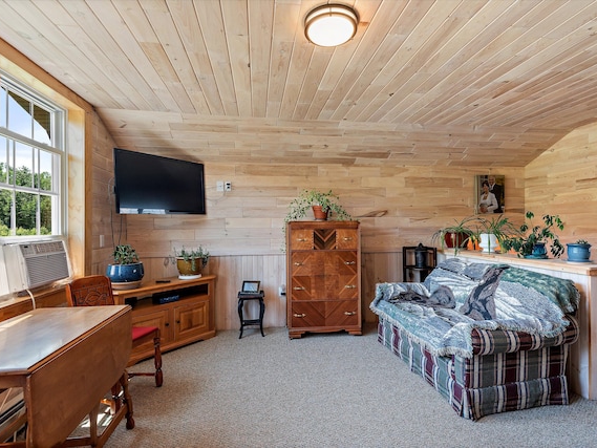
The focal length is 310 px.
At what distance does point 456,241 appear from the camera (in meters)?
3.66

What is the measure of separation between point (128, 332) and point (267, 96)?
2.05 m

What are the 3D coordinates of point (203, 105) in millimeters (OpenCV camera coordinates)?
(-869, -1083, 2808)

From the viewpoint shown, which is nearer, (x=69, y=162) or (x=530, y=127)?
(x=69, y=162)

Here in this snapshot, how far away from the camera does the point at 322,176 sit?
13.0 ft

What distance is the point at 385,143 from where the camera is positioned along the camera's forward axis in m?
3.59

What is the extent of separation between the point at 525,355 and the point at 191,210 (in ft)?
11.0

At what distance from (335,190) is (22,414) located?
3400mm

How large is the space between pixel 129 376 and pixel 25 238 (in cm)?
127

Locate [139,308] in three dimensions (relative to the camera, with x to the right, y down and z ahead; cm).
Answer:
(-154, 83, 299)

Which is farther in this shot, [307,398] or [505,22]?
[307,398]

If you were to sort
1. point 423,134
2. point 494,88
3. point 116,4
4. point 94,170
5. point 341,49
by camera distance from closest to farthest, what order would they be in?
point 116,4 < point 341,49 < point 494,88 < point 94,170 < point 423,134

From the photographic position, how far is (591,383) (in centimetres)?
215

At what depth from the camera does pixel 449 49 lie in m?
1.92

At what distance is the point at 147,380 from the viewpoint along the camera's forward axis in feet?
8.32

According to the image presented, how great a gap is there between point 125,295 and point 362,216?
281 centimetres

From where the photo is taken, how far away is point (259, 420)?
78.2 inches

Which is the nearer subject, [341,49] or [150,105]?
[341,49]

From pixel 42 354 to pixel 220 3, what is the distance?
1781 mm

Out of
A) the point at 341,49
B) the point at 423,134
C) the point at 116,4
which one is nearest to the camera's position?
the point at 116,4

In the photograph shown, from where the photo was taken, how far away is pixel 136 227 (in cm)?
364

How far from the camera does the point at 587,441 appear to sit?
1.73 m

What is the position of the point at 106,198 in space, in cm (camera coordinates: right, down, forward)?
(-195, -26, 314)
